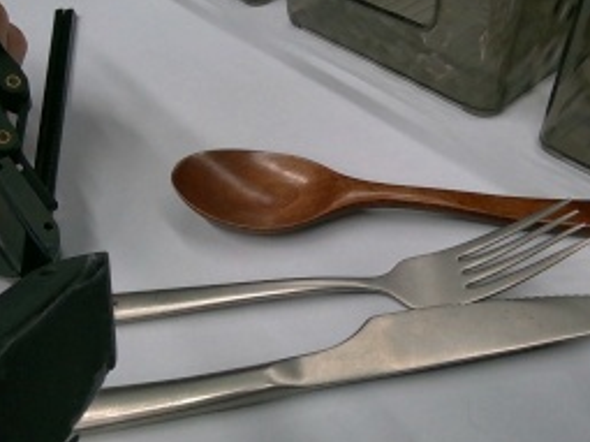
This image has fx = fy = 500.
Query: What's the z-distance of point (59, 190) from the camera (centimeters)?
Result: 22.8 centimeters
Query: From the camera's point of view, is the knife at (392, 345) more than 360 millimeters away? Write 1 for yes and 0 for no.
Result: 0
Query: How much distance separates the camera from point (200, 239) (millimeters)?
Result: 197 millimeters
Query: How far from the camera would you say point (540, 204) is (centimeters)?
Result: 18.1 centimeters
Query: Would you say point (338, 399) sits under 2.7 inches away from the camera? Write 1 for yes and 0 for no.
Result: 0
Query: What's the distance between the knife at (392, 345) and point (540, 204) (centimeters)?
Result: 7.8 centimeters
